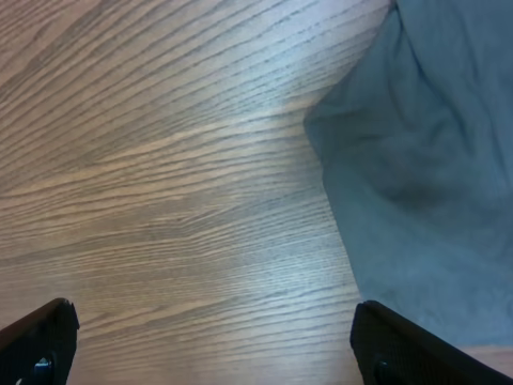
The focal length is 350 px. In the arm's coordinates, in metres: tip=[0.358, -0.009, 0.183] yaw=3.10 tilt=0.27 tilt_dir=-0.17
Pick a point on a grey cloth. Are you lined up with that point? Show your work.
Grey cloth: pixel (432, 127)
Where the gripper would land: (281, 144)
Gap right in the picture ≈ 0.095 m
Gap up in the picture ≈ 0.023 m
Picture right, in the arm's axes = (cos(yaw), sin(yaw)) = (cos(3.10), sin(3.10)) = (-0.999, 0.042)
Picture up, in the arm's axes = (-sin(yaw), cos(yaw)) = (-0.042, -0.999)
Move = gap right · picture right + gap up · picture up = 0.095 · (-0.999, 0.042) + 0.023 · (-0.042, -0.999) = (-0.096, -0.019) m
Goal = tip + move = (0.358, -0.009) + (-0.096, -0.019) = (0.262, -0.028) m
Distance to move = √((-0.096)² + (-0.019)²) = 0.098 m
Lined up (within 0.02 m)? 0.098 ≥ 0.02, so no
